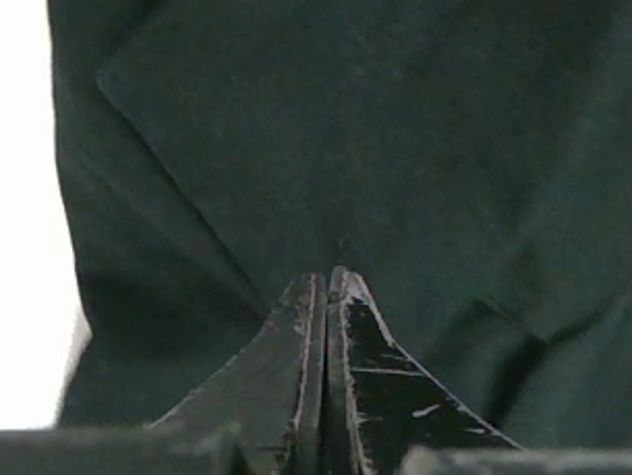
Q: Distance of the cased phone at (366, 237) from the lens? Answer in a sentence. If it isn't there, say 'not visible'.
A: not visible
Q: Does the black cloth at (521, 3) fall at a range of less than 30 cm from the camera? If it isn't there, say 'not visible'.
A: Yes
